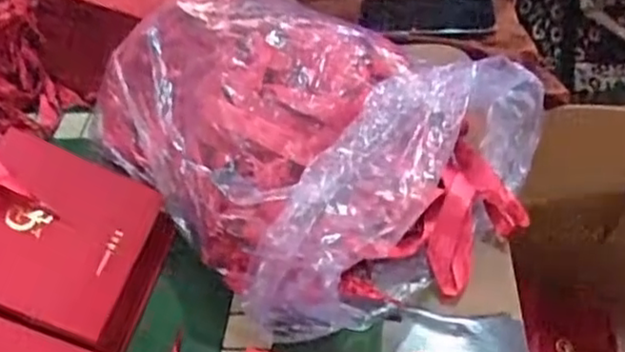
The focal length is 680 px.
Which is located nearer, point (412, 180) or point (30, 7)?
point (412, 180)

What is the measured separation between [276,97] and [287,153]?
0.163 ft

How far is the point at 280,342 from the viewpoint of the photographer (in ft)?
1.673

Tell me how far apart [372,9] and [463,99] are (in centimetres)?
30.1

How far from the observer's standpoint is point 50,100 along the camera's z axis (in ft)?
2.477

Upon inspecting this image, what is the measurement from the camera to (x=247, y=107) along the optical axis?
0.545 meters

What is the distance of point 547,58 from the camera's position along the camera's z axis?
951 millimetres

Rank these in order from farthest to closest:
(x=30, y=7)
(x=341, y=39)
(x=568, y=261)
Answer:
(x=568, y=261)
(x=30, y=7)
(x=341, y=39)

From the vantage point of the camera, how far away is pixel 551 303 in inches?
41.77

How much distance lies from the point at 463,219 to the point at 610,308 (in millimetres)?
613

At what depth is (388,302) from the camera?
54.1 cm

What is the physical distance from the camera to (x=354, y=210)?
49.7 cm

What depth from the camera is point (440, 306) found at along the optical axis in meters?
0.543

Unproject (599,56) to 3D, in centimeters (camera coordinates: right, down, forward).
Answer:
(40.7, -17.0, 95.0)

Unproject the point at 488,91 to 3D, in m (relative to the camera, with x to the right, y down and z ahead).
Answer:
(0.154, -0.074, 0.589)

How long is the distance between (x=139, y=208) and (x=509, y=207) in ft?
1.019

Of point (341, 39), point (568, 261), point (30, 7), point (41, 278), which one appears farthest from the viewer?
point (568, 261)

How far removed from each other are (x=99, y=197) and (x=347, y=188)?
20.7 cm

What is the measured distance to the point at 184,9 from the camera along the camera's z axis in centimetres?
61.9

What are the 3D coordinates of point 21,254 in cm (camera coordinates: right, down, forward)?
(-21.8, 5.9, 51.4)

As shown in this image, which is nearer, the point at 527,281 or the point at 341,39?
the point at 341,39

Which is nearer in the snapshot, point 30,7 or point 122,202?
point 122,202

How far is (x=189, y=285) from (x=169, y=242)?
39 millimetres
